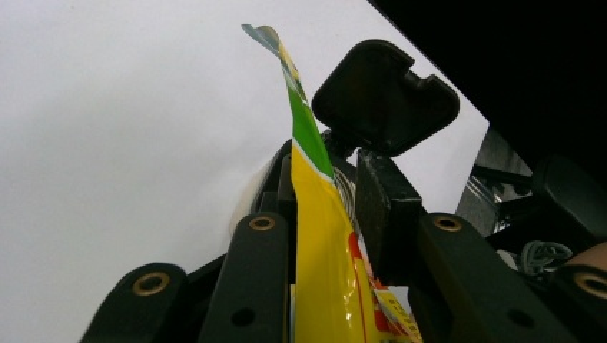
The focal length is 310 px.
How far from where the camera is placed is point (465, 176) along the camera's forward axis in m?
0.394

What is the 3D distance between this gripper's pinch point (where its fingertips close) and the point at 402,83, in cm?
9.2

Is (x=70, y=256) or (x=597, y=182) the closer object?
(x=70, y=256)

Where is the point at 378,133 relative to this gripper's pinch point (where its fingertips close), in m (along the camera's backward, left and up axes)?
(-0.097, -0.041, 0.028)

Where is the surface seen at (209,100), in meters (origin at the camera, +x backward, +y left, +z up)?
(-0.284, 0.086, 0.065)

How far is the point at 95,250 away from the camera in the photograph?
0.707 feet

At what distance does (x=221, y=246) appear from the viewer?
0.824 ft

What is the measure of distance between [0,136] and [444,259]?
0.283 meters

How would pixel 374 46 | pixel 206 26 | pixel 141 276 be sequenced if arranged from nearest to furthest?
pixel 141 276
pixel 374 46
pixel 206 26

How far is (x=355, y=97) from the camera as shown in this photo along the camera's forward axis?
0.628 ft

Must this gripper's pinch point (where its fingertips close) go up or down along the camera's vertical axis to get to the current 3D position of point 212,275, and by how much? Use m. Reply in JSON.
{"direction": "down", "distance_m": 0.022}

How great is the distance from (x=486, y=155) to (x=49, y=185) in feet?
5.173

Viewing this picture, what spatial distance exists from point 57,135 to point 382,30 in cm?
38.0

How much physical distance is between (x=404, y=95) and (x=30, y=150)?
25.5 cm

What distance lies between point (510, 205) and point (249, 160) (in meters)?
1.415

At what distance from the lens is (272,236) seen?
2.81 inches

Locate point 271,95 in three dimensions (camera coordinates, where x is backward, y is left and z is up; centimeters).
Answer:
(-31.3, 3.2, 7.7)

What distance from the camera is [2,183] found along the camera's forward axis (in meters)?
0.205

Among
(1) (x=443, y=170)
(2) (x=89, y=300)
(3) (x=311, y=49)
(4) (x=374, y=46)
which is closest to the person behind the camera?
(4) (x=374, y=46)

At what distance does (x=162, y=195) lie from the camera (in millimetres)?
244

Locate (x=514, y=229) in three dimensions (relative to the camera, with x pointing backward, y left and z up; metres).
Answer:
(-0.416, -0.285, -0.078)

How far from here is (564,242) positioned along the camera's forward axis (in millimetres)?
371

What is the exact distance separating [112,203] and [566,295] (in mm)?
255

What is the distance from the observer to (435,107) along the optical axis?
7.00 inches

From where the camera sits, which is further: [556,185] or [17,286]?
[556,185]

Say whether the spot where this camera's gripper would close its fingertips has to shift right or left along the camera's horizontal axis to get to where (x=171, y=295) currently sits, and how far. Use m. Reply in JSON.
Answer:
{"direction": "left", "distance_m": 0.034}
